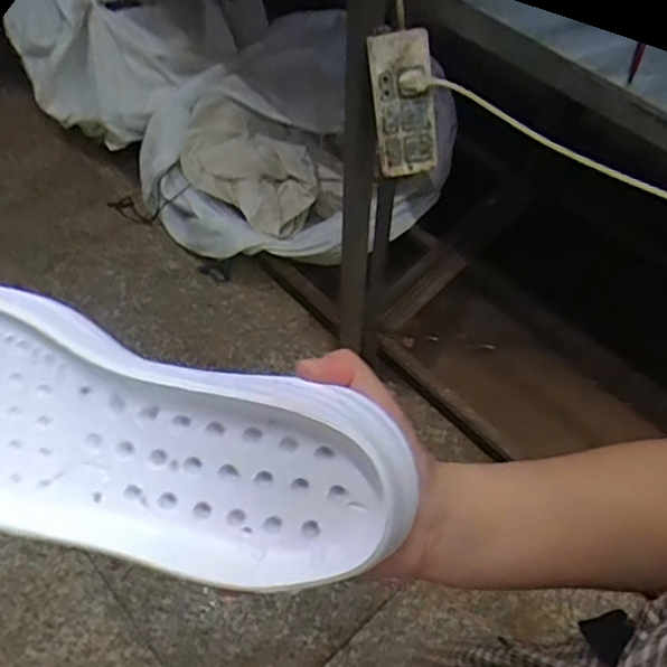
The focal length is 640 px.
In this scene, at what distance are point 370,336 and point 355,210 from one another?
13.35 inches

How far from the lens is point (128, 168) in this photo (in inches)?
79.02

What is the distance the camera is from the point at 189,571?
0.26m

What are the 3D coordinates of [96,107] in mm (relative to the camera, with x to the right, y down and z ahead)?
(-706, -672, 1902)

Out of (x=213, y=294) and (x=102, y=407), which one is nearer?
(x=102, y=407)

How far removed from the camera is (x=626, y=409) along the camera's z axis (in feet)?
4.70

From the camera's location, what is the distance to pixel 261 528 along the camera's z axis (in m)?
0.28

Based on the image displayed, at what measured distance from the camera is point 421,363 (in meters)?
1.56

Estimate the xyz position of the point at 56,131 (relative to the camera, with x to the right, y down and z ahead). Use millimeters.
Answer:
(-911, -665, 2100)

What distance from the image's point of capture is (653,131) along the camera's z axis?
0.65m

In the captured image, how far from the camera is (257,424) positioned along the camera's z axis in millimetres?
278

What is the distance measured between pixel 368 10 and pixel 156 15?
1276mm

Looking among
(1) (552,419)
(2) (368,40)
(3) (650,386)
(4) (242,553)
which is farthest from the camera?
(1) (552,419)

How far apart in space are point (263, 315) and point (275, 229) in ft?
0.75

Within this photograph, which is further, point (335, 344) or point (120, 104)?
point (120, 104)

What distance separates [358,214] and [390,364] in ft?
1.35

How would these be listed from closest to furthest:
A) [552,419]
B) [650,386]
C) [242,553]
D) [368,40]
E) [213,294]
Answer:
[242,553] → [368,40] → [650,386] → [552,419] → [213,294]

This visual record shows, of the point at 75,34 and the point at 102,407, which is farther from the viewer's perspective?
the point at 75,34

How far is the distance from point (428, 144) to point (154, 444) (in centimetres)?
69.1

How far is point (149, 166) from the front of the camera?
1.84 metres

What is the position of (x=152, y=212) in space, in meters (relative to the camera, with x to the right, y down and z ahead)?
(-0.547, -0.368, 1.933)

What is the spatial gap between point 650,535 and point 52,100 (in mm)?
2101

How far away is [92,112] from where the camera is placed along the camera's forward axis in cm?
193.6
